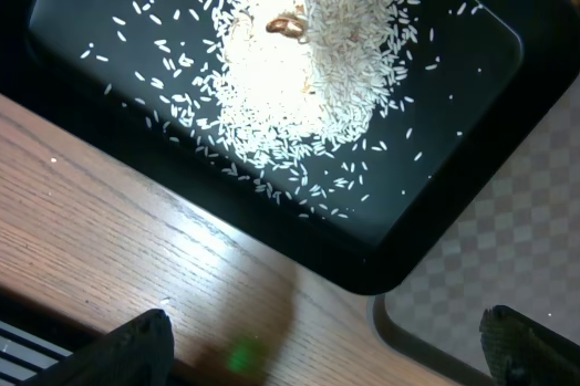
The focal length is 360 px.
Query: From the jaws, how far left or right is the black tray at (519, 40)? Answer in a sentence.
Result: Relative to the jaws, the side-to-side position of the black tray at (519, 40) is 112 mm right.
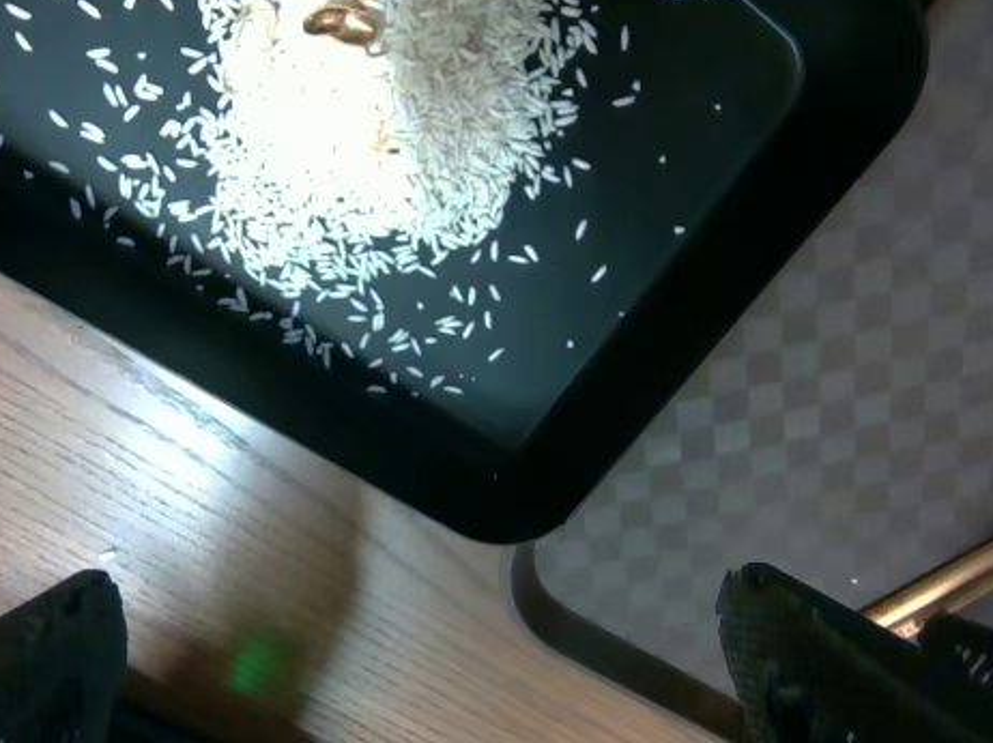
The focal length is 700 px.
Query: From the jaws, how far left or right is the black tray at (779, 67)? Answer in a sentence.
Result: Relative to the jaws, the side-to-side position of the black tray at (779, 67) is 108 mm right.
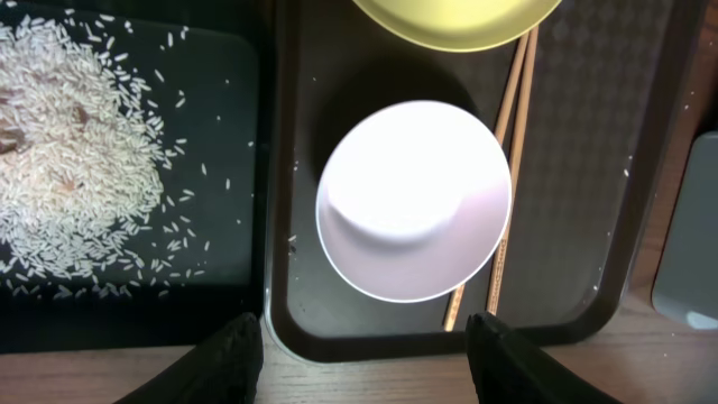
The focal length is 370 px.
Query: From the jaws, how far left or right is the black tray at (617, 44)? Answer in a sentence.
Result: Relative to the jaws, the side-to-side position of the black tray at (617, 44) is 189 mm right.
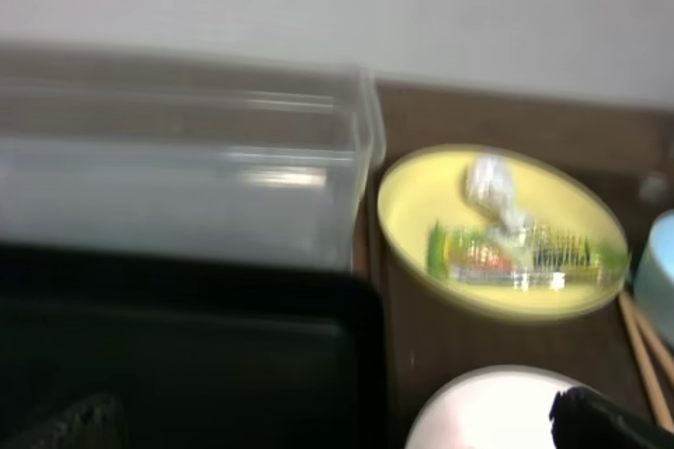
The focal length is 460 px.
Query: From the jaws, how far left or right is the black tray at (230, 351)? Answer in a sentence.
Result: Relative to the jaws, the side-to-side position of the black tray at (230, 351) is 60 mm left.
